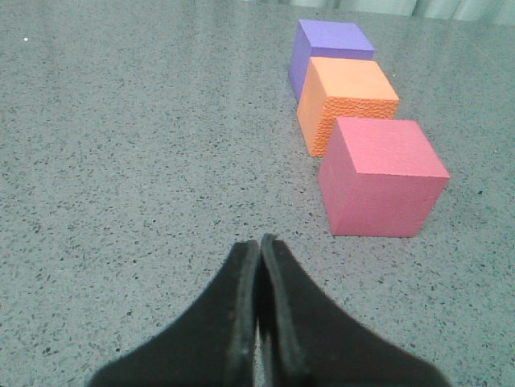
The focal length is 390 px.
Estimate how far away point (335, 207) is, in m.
0.266
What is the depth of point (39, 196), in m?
0.265
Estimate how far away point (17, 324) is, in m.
0.203
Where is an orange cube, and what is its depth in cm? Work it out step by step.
Position in the image: (352, 88)
Edges: (297, 117), (382, 72)
Size in pixels = sqrt((382 - 297)**2 + (117 - 72)**2) = 96 px
True size ~ 8.1 cm
Depth = focal length * true size / size in pixels = 390 * 8.1 / 96 = 32.9 cm
